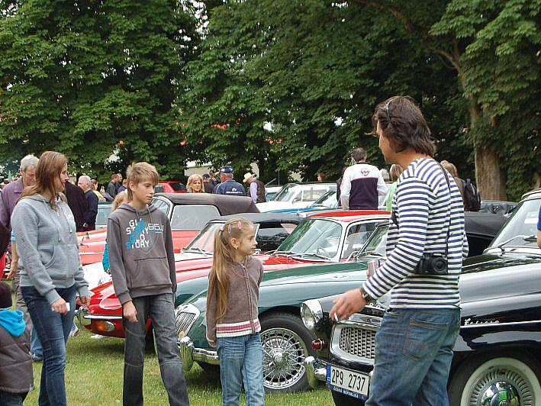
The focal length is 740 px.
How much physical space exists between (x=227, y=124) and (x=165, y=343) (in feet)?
87.4

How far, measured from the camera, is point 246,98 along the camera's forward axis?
1202 inches

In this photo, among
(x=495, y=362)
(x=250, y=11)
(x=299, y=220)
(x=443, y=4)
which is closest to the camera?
(x=495, y=362)

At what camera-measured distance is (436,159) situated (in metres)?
26.4

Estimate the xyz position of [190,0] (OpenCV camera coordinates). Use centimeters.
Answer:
(-378, -956, 3509)

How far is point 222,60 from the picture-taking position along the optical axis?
31.7m

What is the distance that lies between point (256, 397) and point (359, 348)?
78 centimetres

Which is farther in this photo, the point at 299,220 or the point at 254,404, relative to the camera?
the point at 299,220

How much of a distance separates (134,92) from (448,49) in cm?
1529

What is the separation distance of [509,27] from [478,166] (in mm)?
5546

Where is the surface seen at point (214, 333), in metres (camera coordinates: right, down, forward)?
(-0.38, 0.89, 5.07)

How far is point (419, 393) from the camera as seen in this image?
140 inches

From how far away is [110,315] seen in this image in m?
7.86

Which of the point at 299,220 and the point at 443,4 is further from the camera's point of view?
the point at 443,4

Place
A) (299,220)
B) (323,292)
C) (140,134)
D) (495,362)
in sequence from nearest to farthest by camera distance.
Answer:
(495,362)
(323,292)
(299,220)
(140,134)

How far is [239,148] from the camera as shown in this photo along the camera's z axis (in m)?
32.2

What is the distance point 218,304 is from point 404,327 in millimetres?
1955

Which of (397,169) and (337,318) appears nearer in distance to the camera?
(337,318)

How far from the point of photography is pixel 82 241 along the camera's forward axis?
489 inches

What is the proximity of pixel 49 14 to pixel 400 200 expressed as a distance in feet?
103

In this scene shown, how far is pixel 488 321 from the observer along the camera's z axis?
4707 mm

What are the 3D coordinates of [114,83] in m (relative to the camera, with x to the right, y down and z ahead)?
(-7.03, -5.39, 33.50)

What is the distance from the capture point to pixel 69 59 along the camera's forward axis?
31.8 meters
